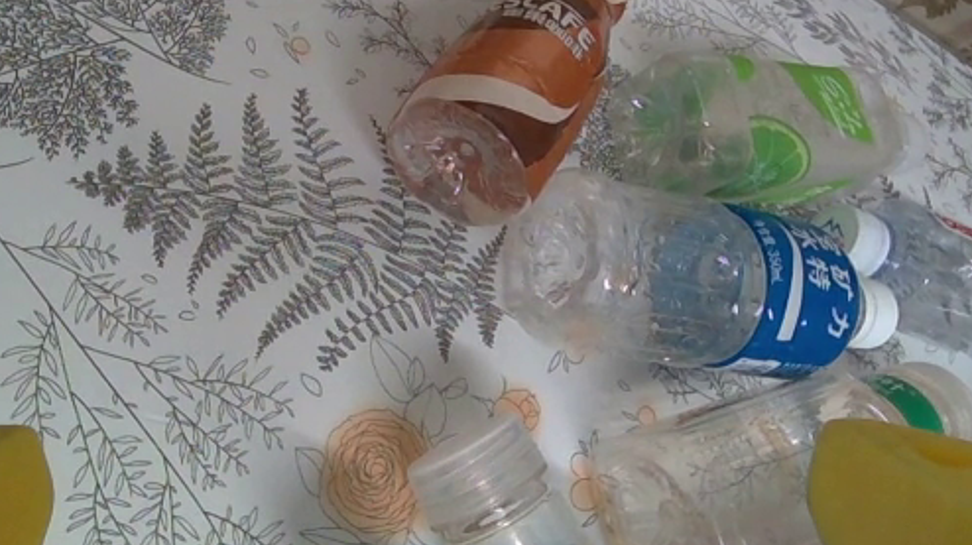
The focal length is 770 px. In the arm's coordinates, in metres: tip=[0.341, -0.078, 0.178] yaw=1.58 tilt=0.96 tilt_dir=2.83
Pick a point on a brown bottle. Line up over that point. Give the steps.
Brown bottle: pixel (510, 81)
Spot straight below the gripper: (202, 504)
Offset right in the picture ~ 0.074 m
Offset up in the picture ~ 0.127 m
Picture right, in the arm's axes = (cos(yaw), sin(yaw)) = (cos(1.58), sin(1.58)) = (-0.009, 1.000)
Picture up, in the arm's axes = (-sin(yaw), cos(yaw)) = (-1.000, -0.009)
Move = offset right * picture right + offset up * picture up = 0.074 * (-0.009, 1.000) + 0.127 * (-1.000, -0.009) = (-0.128, 0.073) m
Goal = tip + move = (0.341, -0.078) + (-0.128, 0.073) = (0.213, -0.005) m
Distance to move = sqrt((-0.128)**2 + 0.073**2) = 0.147 m
Lined up before moving (within 0.02 m)? 0.147 >= 0.02, so no
